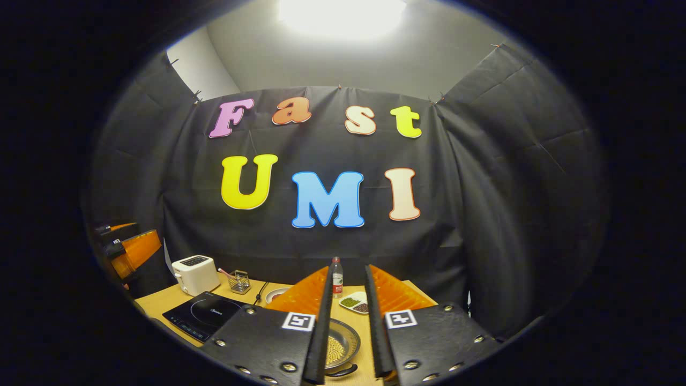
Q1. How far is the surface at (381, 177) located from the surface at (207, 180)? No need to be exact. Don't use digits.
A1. nine hundred fifty-five millimetres

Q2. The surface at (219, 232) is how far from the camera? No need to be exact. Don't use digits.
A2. seven hundred twenty millimetres

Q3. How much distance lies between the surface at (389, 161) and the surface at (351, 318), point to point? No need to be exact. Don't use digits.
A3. eight hundred forty-six millimetres

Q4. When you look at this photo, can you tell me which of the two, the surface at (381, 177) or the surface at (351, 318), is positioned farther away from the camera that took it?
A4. the surface at (381, 177)

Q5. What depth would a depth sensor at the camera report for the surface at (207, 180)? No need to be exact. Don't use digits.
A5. seven hundred twenty-four millimetres

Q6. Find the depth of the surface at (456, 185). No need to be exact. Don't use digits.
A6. seven hundred ninety-one millimetres

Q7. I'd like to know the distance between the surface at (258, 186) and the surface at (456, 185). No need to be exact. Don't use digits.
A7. one thousand forty-five millimetres

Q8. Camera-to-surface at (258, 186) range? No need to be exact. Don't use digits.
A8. seven hundred seventy-eight millimetres

